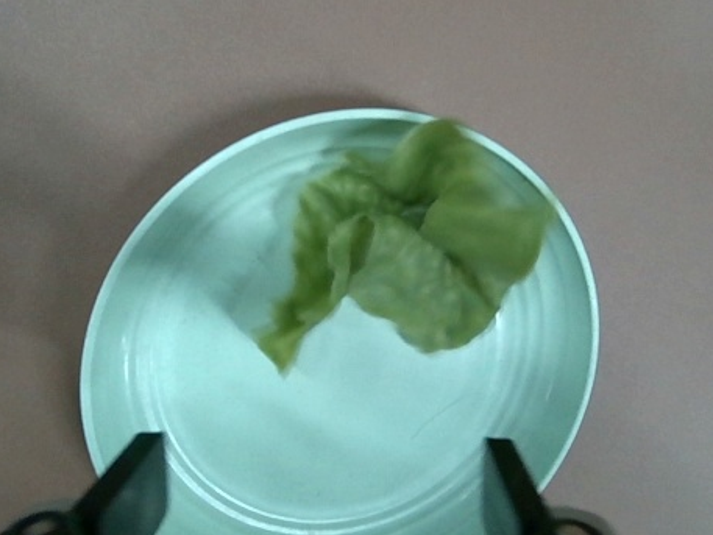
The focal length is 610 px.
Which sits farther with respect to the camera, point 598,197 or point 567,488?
point 567,488

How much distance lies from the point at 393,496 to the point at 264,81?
0.181 meters

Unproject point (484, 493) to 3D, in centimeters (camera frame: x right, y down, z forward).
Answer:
(3.2, 5.6, 15.0)

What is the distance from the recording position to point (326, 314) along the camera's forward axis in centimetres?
23.2

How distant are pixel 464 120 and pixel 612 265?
10.0 cm

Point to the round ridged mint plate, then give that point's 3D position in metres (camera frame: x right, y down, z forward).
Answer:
(172, 331), at (-0.067, 0.023, 0.221)

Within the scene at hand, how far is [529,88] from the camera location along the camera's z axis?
243 millimetres

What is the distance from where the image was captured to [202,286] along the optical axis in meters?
0.221

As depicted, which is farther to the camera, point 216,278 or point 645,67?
point 645,67

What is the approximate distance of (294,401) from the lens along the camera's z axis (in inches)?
9.57

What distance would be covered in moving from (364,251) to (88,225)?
0.098 metres

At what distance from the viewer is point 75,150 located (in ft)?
0.676

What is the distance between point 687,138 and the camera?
269mm

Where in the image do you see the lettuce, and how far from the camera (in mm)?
[406,253], 220 mm

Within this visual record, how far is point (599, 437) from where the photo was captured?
0.976 ft

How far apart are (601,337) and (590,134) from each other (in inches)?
3.73

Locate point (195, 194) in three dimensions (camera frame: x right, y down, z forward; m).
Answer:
(-0.053, -0.024, 0.198)

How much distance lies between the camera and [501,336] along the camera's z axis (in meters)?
0.258

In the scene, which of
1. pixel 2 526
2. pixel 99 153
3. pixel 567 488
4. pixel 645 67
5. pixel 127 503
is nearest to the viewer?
pixel 127 503
